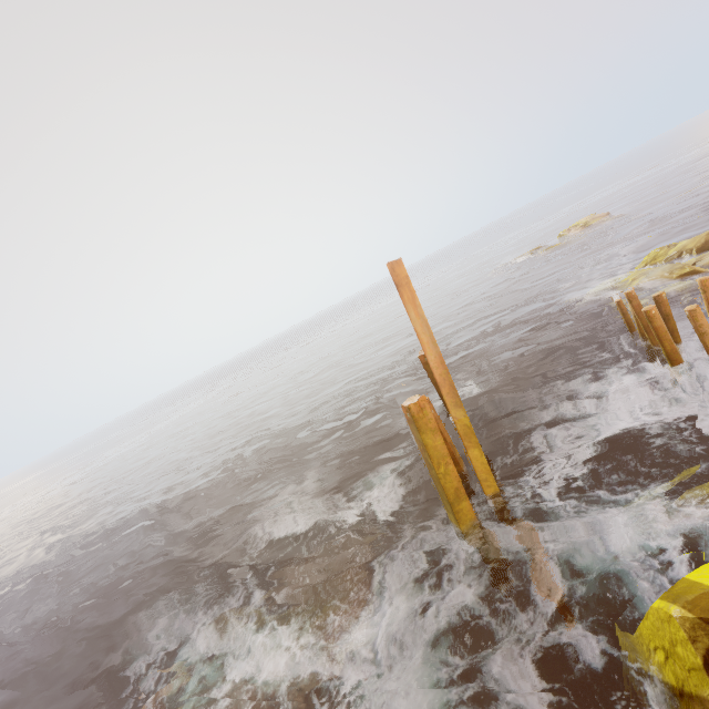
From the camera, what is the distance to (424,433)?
645 cm

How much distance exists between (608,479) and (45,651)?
58.8ft

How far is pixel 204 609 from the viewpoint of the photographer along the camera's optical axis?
990 centimetres

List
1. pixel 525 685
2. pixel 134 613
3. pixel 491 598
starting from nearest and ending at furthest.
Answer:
pixel 525 685 → pixel 491 598 → pixel 134 613

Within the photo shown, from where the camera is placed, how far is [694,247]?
14.0 metres

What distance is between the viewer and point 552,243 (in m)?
43.8

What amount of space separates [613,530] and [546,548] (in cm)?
118

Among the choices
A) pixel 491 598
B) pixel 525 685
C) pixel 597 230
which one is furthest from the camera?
pixel 597 230

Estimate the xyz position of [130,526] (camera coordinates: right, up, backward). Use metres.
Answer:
(-12.76, -9.79, -20.16)

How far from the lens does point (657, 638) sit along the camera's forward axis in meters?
3.75

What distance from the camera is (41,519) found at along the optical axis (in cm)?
3728

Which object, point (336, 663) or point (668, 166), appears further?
point (668, 166)

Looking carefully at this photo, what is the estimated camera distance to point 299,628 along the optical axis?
7.04 m

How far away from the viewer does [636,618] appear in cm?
500

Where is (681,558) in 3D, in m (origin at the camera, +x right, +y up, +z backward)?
(4.74, -2.96, -5.13)

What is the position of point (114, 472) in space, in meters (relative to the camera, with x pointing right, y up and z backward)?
(-29.05, -14.29, -42.94)

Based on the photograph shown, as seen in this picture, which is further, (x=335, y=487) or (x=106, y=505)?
(x=106, y=505)

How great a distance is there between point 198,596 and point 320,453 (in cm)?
713

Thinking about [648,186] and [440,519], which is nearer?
[440,519]

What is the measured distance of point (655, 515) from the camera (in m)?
5.52

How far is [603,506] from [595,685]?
3.17 meters

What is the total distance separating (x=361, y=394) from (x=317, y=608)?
15229 millimetres

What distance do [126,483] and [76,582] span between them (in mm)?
18303
